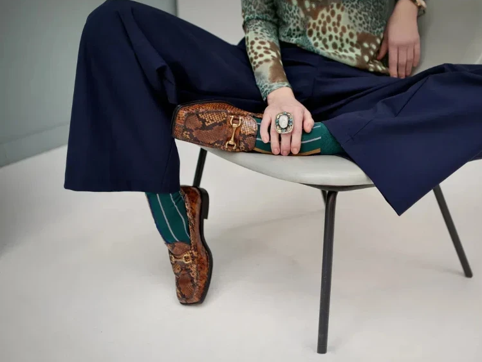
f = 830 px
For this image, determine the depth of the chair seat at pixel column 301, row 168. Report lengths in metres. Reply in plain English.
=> The chair seat at pixel column 301, row 168 is at a depth of 1.480 metres.
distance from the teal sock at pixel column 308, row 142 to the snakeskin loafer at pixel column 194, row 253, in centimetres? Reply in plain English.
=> Going straight from the teal sock at pixel column 308, row 142 to the snakeskin loafer at pixel column 194, row 253 covers 38.9 centimetres.
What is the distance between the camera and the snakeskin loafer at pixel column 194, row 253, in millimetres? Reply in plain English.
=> The distance from the camera to the snakeskin loafer at pixel column 194, row 253 is 1752 millimetres.
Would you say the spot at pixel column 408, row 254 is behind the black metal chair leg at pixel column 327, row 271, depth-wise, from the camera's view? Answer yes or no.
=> yes
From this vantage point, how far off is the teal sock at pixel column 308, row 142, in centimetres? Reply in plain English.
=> The teal sock at pixel column 308, row 142 is at a depth of 154.4 centimetres.
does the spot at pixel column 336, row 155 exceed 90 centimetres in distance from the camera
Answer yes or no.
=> yes
